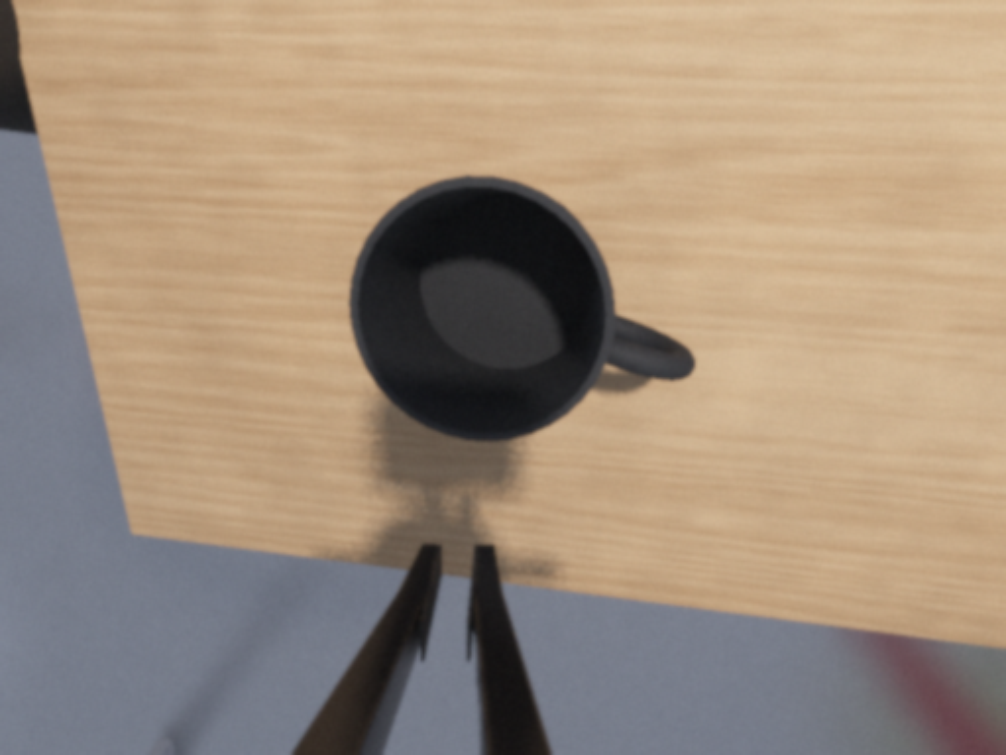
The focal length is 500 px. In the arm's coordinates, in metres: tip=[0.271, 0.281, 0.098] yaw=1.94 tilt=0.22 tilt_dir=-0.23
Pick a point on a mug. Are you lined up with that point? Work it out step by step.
Mug: pixel (492, 311)
Spot straight below the gripper: (509, 393)
Error right in the picture ≈ -0.008 m
Error up in the picture ≈ 0.043 m
Picture right, in the arm's axes = (cos(yaw), sin(yaw)) = (cos(1.94), sin(1.94)) = (-0.361, 0.933)
Picture up, in the arm's axes = (-sin(yaw), cos(yaw)) = (-0.933, -0.361)
Move = error right × picture right + error up × picture up = -0.008 × (-0.361, 0.933) + 0.043 × (-0.933, -0.361) = (-0.037, -0.023) m
Target = tip + move = (0.271, 0.281) + (-0.037, -0.023) = (0.234, 0.258) m
Length of the move = √((-0.037)² + (-0.023)²) = 0.044 m
Lined up (within 0.02 m)? 0.044 ≥ 0.02, so no
